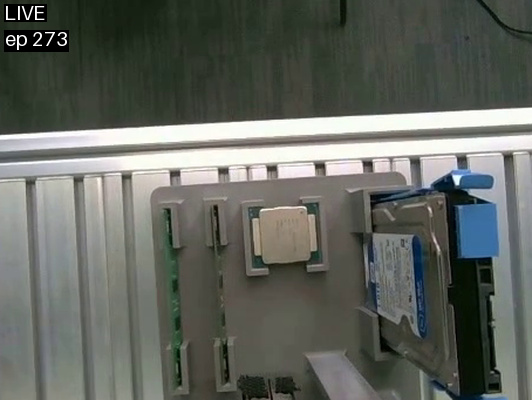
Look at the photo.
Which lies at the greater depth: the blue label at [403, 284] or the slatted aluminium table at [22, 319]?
The slatted aluminium table
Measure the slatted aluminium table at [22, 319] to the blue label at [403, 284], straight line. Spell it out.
Thirty centimetres
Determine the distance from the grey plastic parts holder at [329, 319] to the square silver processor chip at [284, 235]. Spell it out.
Eight centimetres
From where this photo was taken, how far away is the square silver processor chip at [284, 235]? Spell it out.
Thirty-six centimetres
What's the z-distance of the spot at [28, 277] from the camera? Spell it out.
Thirty-six centimetres
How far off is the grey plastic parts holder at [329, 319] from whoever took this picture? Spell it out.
Thirty-seven centimetres
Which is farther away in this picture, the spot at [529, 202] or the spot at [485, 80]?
The spot at [485, 80]
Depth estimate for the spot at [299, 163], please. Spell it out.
Thirty-nine centimetres
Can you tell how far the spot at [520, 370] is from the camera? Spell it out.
Thirty-nine centimetres
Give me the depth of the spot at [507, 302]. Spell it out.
Thirty-nine centimetres
